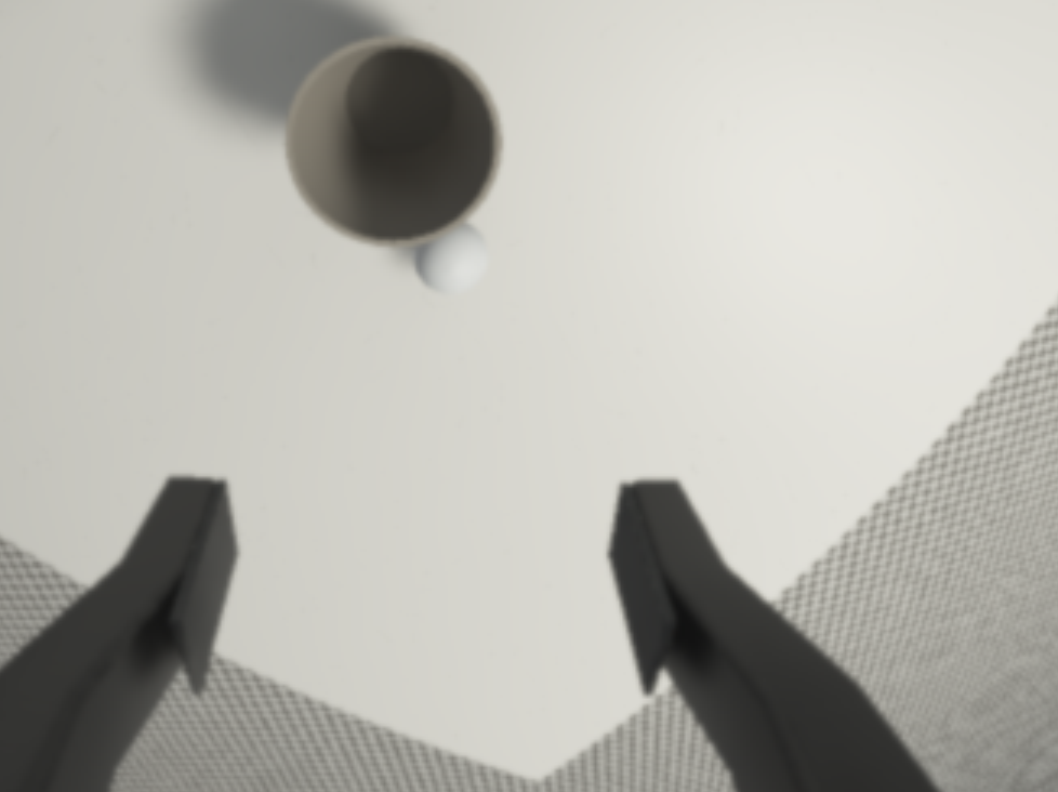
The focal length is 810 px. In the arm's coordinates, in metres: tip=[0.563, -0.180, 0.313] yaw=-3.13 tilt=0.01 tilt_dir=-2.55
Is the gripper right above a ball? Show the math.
Ball: at (452, 261)
Where the gripper would land: (421, 104)
Offset right in the picture ≈ 0.017 m
Offset up in the picture ≈ -0.074 m
Picture right, in the arm's axes = (cos(yaw), sin(yaw)) = (cos(-3.13), sin(-3.13)) = (-1.000, -0.012)
Picture up, in the arm's axes = (-sin(yaw), cos(yaw)) = (0.012, -1.000)
Move = offset right * picture right + offset up * picture up = 0.017 * (-1.000, -0.012) + (-0.074) * (0.012, -1.000) = (-0.018, 0.074) m
New position = tip + move = (0.563, -0.180) + (-0.018, 0.074) = (0.545, -0.106) m
Distance to move = sqrt((-0.018)^2 + 0.074^2) = 0.076 m
Lined up (within 0.02 m)? 0.076 >= 0.02, so no
